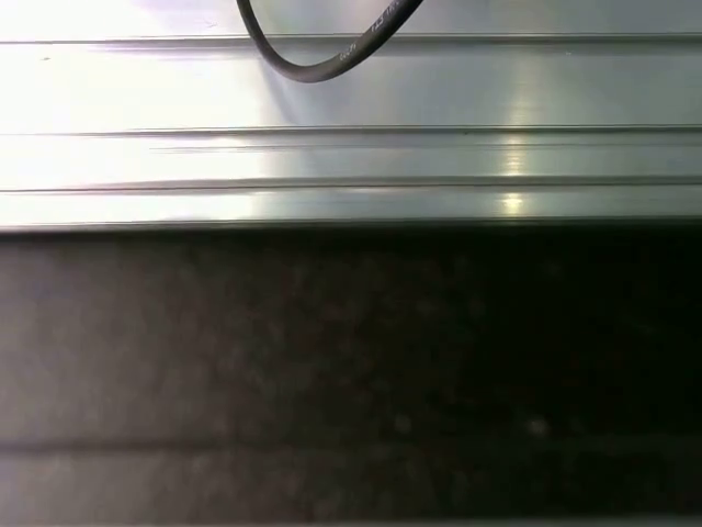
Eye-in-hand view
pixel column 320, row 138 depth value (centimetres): 19
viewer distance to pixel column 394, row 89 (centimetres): 19
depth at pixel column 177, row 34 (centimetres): 19
